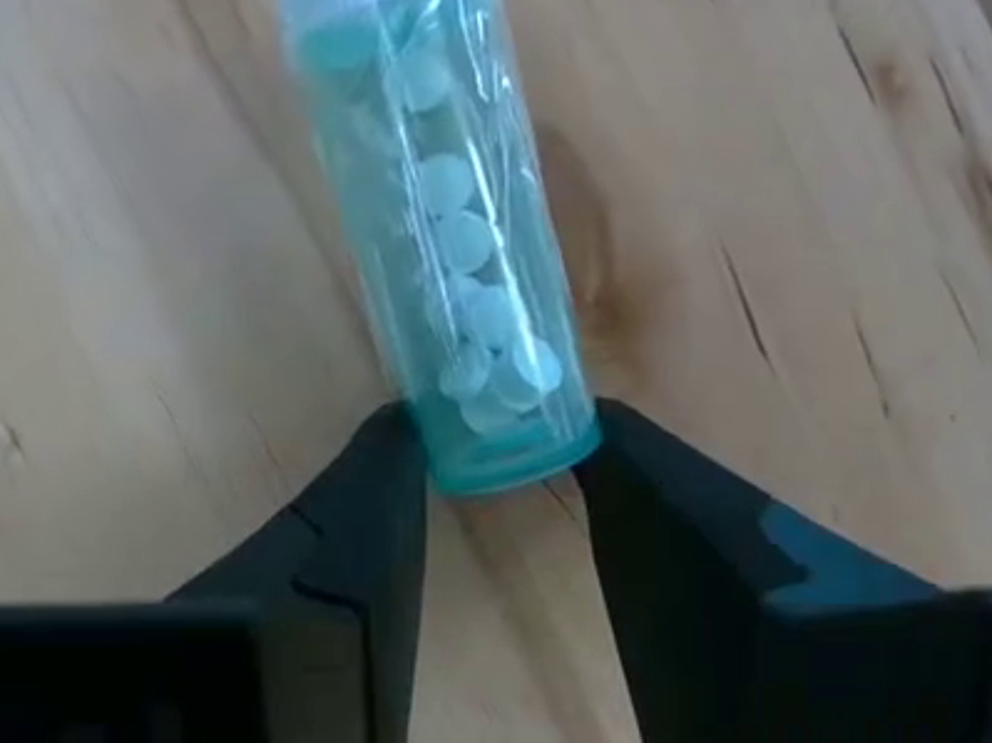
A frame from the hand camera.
The teal-green medicine bottle on the left side of the tool? Return a boolean. Answer: true
Need depth of the teal-green medicine bottle from the camera. Give it in cm. Answer in a sentence. Answer: The z-distance from the camera to the teal-green medicine bottle is 8.8 cm.
Going by the picture from the wrist, should the gripper shift up or shift down to point at the teal-green medicine bottle? Answer in a sentence. Answer: Seen from the hand camera, aiming at the teal-green medicine bottle calls for a shift up.
